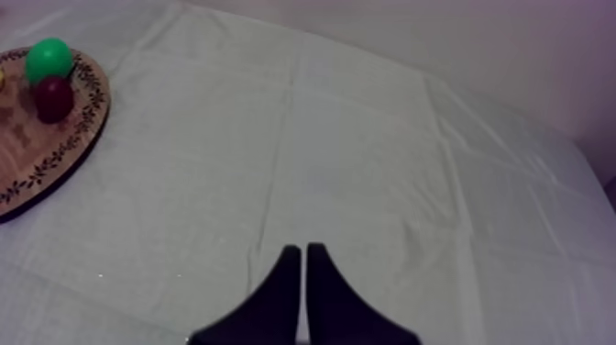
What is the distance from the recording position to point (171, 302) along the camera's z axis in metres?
0.24

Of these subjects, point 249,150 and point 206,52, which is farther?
point 206,52

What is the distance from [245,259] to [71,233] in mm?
156

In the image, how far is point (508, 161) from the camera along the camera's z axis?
0.50 metres

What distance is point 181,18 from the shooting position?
0.53m

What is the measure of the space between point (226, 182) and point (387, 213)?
6.39 inches

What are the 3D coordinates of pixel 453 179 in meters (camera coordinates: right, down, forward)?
(0.169, 0.007, 0.426)

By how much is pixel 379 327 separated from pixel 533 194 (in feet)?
1.67

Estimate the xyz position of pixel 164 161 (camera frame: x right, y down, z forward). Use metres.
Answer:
(-0.153, -0.012, 0.331)

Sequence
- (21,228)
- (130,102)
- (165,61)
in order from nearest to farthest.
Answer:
(21,228) → (130,102) → (165,61)

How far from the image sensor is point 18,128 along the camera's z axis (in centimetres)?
29.4

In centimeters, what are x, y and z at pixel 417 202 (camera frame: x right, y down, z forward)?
(10.8, 3.1, 37.9)

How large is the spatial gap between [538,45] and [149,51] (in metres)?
0.67

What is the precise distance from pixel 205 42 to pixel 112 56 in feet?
0.48

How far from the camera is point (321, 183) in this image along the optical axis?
0.36m

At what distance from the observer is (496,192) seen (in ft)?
1.43

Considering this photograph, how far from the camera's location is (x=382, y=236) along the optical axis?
13.20 inches

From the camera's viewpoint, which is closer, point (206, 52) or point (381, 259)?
point (381, 259)

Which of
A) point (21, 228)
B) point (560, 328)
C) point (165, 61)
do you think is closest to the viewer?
point (21, 228)

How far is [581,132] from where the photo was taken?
25.87 inches

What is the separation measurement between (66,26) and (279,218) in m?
0.49

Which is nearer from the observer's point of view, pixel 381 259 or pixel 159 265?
pixel 159 265

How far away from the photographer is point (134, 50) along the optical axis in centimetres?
44.2
